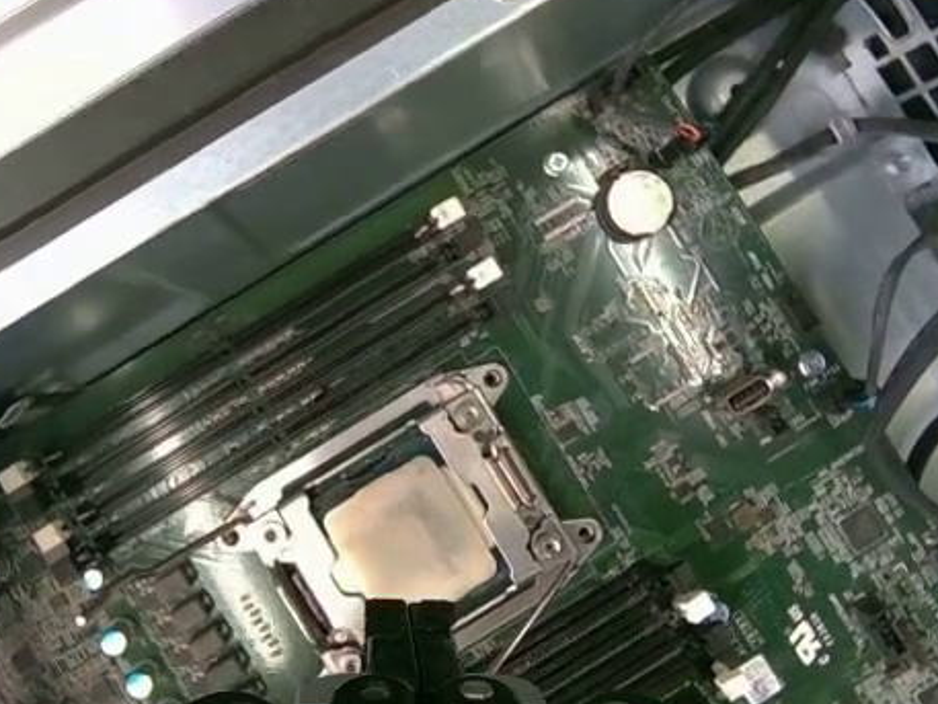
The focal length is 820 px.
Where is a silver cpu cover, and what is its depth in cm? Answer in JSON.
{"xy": [417, 503], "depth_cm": 24.2}
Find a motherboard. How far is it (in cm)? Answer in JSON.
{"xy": [551, 401], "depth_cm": 25.1}
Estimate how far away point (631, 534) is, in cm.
25.0
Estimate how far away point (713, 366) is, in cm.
25.2
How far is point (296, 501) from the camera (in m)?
0.243
